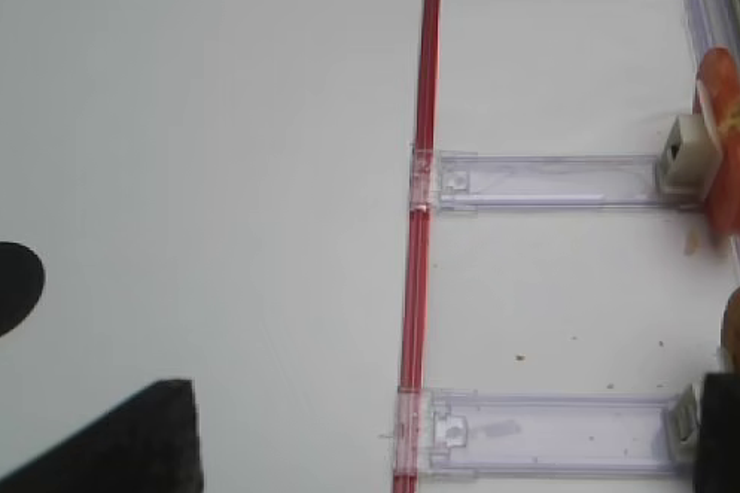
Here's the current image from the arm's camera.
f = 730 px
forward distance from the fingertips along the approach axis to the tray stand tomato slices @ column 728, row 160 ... 21.8 cm
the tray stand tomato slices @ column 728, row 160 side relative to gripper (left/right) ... Right
